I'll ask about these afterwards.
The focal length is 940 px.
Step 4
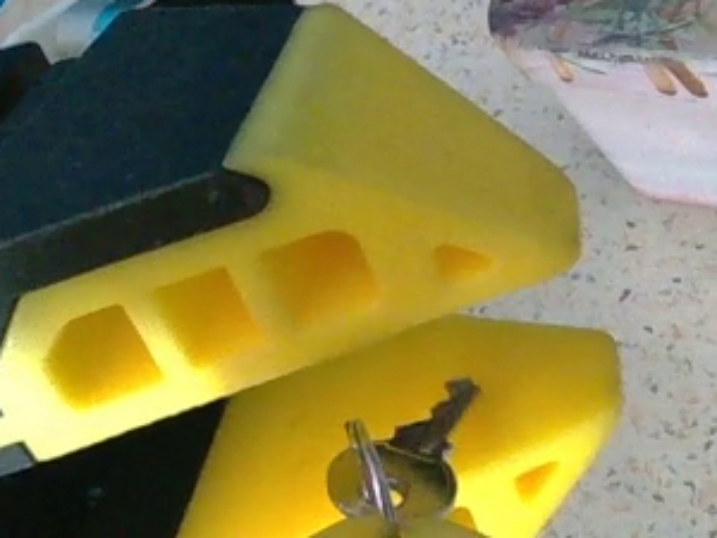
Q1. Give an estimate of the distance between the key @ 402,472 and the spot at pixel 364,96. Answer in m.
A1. 0.044 metres

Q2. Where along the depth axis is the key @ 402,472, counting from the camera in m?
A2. 0.111 metres

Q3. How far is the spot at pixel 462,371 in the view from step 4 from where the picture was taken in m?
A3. 0.126 metres

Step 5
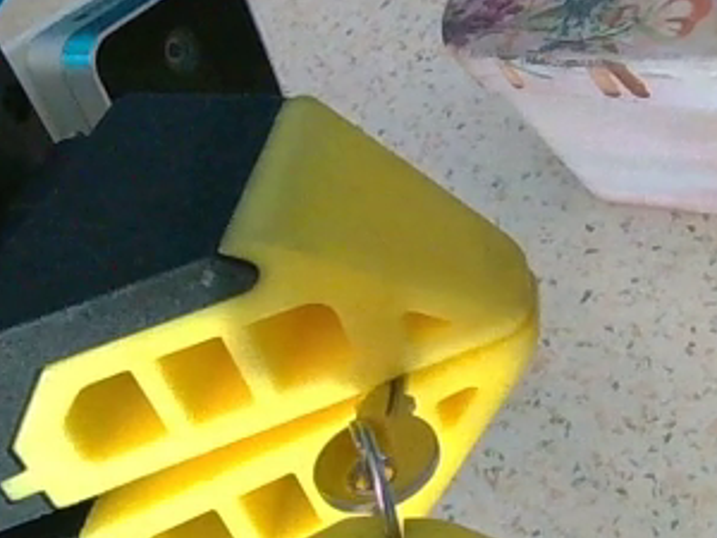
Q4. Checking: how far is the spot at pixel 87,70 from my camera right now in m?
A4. 0.170 metres

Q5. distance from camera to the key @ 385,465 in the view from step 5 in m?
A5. 0.113 metres

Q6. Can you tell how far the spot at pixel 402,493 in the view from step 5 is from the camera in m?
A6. 0.120 metres

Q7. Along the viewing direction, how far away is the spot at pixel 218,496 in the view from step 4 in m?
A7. 0.125 metres

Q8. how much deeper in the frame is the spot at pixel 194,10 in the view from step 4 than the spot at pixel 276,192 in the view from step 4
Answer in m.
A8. 0.031 metres

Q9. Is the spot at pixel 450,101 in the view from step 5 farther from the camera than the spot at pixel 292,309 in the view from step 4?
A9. Yes

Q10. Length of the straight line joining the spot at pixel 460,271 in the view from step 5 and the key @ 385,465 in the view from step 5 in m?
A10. 0.025 metres

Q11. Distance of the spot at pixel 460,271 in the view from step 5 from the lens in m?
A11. 0.112 metres

